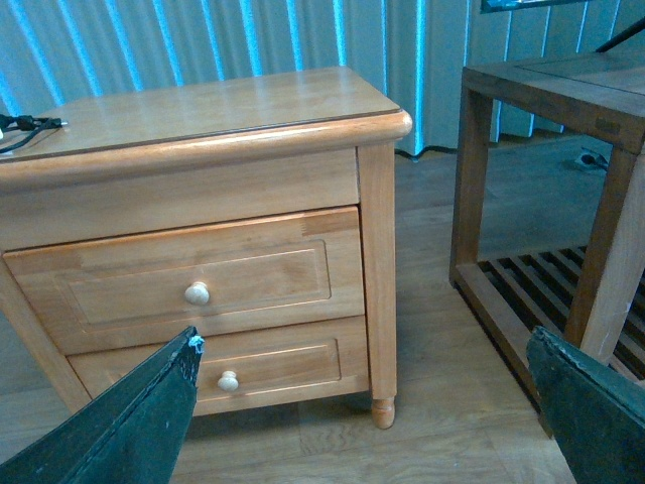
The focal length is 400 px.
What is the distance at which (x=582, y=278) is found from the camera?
465 millimetres

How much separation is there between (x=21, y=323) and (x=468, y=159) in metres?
0.736

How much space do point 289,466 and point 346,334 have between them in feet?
0.818

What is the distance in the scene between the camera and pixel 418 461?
587 millimetres

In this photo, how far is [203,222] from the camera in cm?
41.2

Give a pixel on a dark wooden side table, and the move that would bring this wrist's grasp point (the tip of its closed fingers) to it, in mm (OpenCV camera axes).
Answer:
(545,91), offset (263, -212, 384)

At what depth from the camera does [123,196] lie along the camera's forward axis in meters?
0.386

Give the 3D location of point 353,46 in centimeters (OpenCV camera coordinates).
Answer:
(10.6, -71.5, 142.4)

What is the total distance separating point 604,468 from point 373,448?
0.598 meters

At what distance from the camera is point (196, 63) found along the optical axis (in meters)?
1.402

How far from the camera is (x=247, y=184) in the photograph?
393mm

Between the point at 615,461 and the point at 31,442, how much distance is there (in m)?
0.876

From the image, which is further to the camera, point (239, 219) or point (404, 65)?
point (404, 65)

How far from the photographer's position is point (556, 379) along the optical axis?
0.088 m

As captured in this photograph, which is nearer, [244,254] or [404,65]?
[244,254]

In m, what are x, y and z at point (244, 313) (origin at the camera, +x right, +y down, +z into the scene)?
(-0.093, 0.078, 0.473)

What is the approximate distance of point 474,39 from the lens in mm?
1387

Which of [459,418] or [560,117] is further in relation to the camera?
[459,418]
